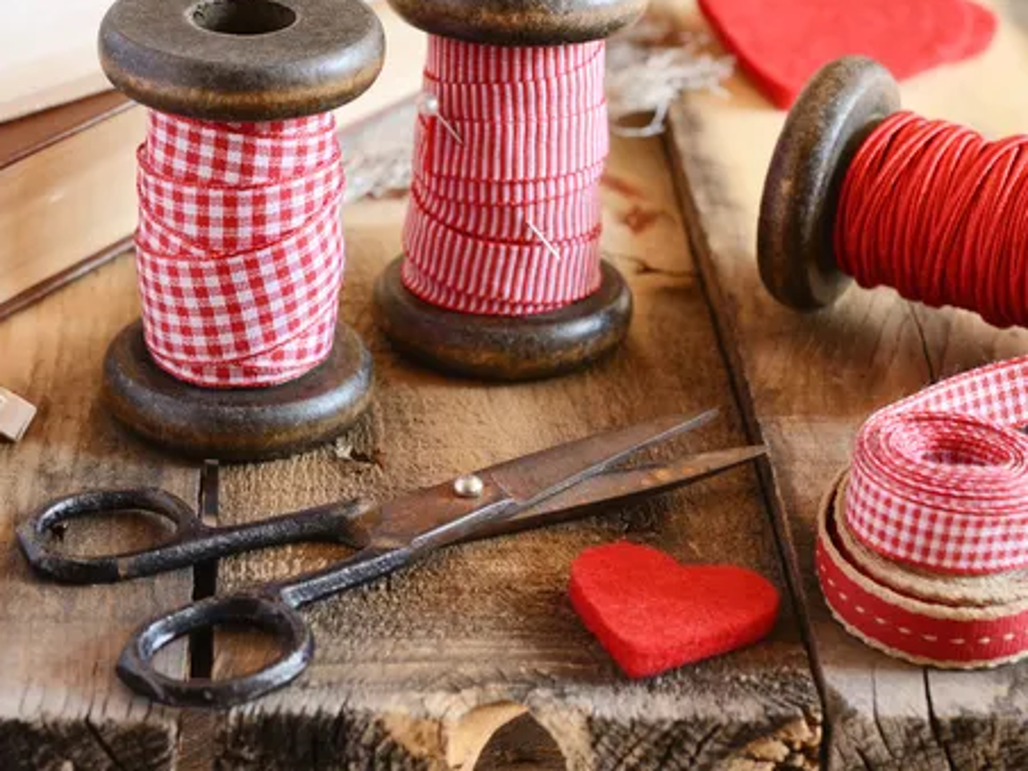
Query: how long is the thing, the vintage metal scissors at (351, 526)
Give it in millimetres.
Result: about 123 millimetres
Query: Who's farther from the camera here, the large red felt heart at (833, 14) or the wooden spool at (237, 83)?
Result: the large red felt heart
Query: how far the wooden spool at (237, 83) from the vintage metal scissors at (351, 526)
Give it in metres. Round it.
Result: about 0.08 metres
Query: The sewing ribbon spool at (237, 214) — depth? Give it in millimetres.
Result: about 513 millimetres
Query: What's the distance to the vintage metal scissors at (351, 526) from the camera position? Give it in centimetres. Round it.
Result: about 50 centimetres
